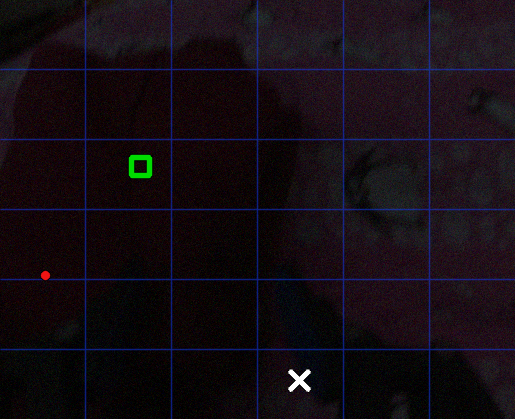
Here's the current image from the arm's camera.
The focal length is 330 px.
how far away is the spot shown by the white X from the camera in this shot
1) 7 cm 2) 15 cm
2
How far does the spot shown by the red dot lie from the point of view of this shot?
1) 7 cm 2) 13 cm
2
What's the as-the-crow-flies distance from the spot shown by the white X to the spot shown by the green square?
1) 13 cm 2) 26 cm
1
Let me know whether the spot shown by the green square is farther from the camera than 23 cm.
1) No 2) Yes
1
